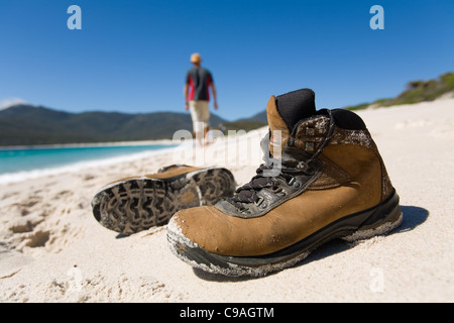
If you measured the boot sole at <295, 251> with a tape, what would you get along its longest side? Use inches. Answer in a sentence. Judging from the image, the boot sole at <295, 251> is about 11.4 inches long.
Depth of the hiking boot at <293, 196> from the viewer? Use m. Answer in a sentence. From where the picture was taken, the hiking boot at <293, 196> is about 0.435 metres away.
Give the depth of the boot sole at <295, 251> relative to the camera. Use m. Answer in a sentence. Looking through the camera, the boot sole at <295, 251> is about 0.410 metres away.
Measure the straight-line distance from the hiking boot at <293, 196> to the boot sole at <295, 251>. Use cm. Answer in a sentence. The boot sole at <295, 251> lies at a distance from the hiking boot at <293, 196> of about 7.3 centimetres.
